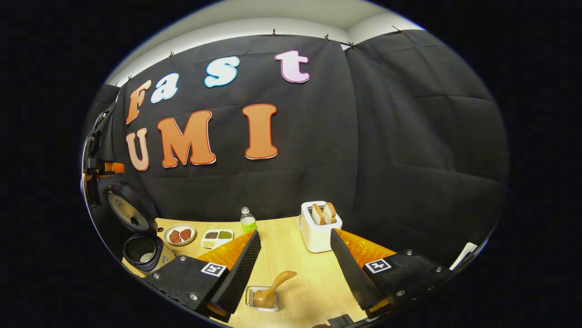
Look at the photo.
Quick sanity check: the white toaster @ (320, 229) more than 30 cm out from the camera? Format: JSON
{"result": true}

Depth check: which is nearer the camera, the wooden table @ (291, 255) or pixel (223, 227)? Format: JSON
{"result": "wooden table @ (291, 255)"}

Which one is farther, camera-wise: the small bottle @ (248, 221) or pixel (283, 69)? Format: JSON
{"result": "pixel (283, 69)"}

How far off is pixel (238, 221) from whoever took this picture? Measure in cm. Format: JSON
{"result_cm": 79.6}

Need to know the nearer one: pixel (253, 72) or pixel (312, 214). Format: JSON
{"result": "pixel (312, 214)"}

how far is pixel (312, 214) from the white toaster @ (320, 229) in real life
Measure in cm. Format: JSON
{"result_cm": 10.2}

